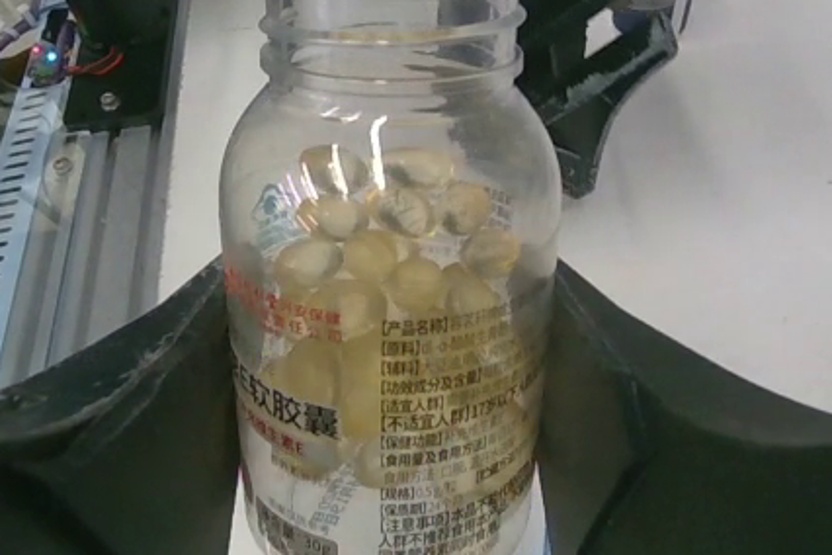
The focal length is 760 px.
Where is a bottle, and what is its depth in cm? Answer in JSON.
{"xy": [389, 188], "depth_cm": 9.3}
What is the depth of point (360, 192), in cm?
9.3
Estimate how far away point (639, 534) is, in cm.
7.7
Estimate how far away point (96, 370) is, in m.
0.086
